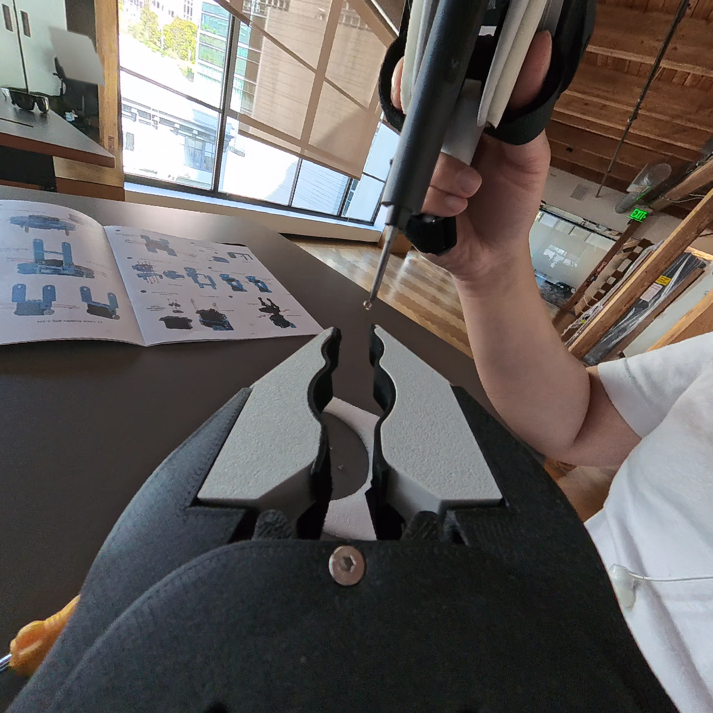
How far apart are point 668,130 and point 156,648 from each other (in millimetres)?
6597

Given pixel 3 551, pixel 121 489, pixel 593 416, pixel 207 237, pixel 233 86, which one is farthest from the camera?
pixel 233 86

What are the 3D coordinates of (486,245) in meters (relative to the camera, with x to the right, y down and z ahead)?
(0.093, -0.080, 0.214)

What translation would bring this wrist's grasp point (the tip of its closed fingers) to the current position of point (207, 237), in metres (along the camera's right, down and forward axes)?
(-0.267, -0.200, 0.385)

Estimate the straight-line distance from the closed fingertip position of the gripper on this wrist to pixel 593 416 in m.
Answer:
0.293

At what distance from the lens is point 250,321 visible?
1.207 ft

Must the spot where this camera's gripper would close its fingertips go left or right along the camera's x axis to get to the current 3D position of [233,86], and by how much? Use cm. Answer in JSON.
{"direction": "left", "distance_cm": 126.6}

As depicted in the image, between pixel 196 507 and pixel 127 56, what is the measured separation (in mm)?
3869

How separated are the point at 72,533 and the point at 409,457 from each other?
0.188 m

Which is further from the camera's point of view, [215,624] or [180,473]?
[180,473]

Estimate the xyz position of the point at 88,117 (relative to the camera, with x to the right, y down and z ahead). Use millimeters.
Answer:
(-1835, -1637, 2046)

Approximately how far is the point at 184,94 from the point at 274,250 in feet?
11.504

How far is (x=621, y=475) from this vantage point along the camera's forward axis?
0.239 m

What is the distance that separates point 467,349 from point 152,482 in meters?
3.666

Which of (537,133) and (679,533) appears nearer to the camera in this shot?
(537,133)

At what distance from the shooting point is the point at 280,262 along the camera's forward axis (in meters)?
0.568

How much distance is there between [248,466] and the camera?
0.071m

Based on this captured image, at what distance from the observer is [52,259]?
11.83 inches

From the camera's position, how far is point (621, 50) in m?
3.037

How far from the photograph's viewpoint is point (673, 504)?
19.1 centimetres

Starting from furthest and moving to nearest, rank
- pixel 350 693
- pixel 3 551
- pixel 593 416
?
pixel 593 416 > pixel 3 551 > pixel 350 693

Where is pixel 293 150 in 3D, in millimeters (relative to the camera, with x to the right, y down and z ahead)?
(-832, -2700, 3930)

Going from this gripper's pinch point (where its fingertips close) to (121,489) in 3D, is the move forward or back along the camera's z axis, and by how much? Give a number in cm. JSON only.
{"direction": "forward", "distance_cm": 2.3}

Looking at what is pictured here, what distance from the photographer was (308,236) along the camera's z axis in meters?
4.956

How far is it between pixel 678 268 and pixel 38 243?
6.031 m

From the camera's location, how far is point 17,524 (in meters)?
0.147

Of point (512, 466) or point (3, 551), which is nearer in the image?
point (512, 466)
